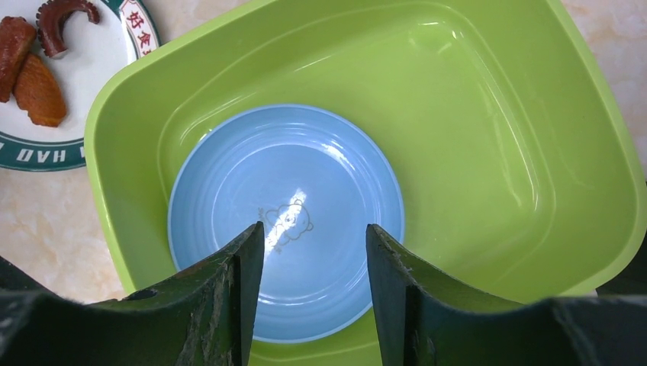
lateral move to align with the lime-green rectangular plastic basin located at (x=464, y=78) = Right by 13.6 cm.
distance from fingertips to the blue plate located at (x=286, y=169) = 16.6 cm.
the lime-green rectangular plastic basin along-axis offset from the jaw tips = 19.5 cm.
